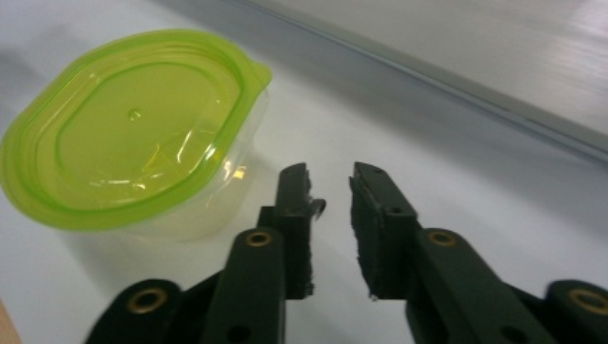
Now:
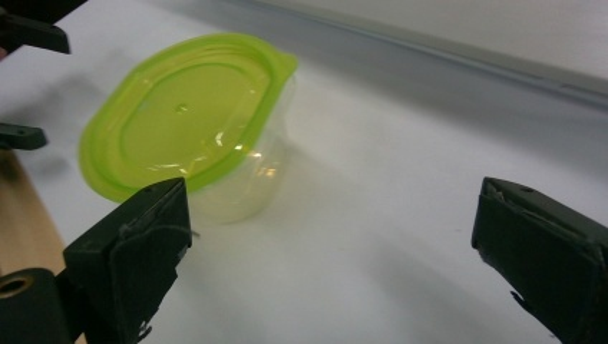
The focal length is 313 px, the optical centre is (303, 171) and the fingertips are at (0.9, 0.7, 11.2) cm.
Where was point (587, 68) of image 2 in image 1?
[550, 106]
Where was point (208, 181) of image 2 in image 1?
[173, 203]
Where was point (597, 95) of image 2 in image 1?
[556, 133]
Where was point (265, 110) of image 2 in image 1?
[233, 125]
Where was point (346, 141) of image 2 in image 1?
[316, 156]
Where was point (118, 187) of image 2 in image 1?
[49, 205]
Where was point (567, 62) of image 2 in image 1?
[533, 98]
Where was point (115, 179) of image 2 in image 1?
[47, 195]
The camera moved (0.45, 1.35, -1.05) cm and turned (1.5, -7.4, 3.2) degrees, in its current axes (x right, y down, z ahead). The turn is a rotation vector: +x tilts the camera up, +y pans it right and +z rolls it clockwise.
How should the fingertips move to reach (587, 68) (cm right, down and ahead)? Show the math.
In image 1: (550, 106)
Lens distortion: small
Corrected for the turn = (550, 106) rotated by (-1.5, 7.4, -3.2) degrees = (617, 91)
Parallax in x = 617 − 587 = 30 px
Pixels from centre = 617 − 303 = 314 px
Depth = (focal length × move right − pixels from centre × move ahead) / parallax = (313 × 0.45 − 314 × (-1.05)) / 30 = (140.85 − (-329.7)) / 30 = 470.55 / 30 = 15.7 cm
Right of the camera ≈ 14.4 cm
Down from the camera ≈ -5.2 cm
From the fingertips = (right, down, depth) − fingertips = (14.4, -5.2, 15.7) − (0.9, 0.7, 11.2) = (13.5, -5.9, 4.5) cm
Between the fingers? no
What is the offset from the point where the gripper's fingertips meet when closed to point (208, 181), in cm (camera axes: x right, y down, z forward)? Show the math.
In image 1: (173, 203)
Lens distortion: small
Corrected for the turn = (173, 203) rotated by (-1.5, 7.4, -3.2) degrees = (220, 216)
Parallax in y = 216 − 181 = 35 px
Pixels from centre = 216 − 171 = 45 px
Depth = (focal length × move down − pixels from centre × move ahead) / parallax = (313 × 1.35 − 45 × (-1.05)) / 35 = (422.55 − (-47.25)) / 35 = 469.8 / 35 = 13.4 cm
Right of the camera = (x − centre x) × depth / focal length = (208 − 303) × 13.4 / 313 = -4.1 cm
Down from the camera = (y − centre y) × depth / focal length = (181 − 171) × 13.4 / 313 = 0.4 cm
From the fingertips = (right, down, depth) − fingertips = (-4.1, 0.4, 13.4) − (0.9, 0.7, 11.2) = (-5.0, -0.3, 2.2) cm
Between the fingers? no
